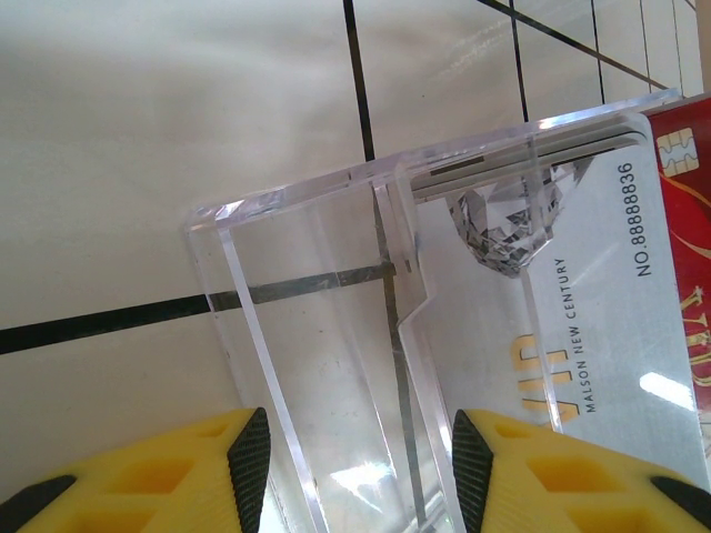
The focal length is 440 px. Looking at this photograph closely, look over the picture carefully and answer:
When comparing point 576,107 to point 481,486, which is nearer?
point 481,486

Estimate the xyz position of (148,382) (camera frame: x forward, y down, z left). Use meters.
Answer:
(0.085, 0.022, 0.040)

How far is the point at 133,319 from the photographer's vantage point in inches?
3.32

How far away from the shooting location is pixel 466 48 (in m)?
0.17

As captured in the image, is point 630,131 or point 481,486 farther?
point 630,131

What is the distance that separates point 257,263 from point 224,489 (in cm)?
5.0

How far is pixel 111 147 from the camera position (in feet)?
0.27

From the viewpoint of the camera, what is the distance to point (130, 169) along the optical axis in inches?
3.36

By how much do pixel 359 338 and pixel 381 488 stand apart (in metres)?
0.04

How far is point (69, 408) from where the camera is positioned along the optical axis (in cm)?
7.7

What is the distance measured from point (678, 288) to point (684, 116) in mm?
39

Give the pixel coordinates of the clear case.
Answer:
[290, 368]

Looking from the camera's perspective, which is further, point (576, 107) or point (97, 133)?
point (576, 107)

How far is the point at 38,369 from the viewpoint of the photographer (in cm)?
7.4

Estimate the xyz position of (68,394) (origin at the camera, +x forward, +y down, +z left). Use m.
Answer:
(0.077, 0.022, 0.050)

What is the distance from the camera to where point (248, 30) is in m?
0.10

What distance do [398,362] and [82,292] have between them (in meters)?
0.08

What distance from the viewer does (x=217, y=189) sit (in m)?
0.10
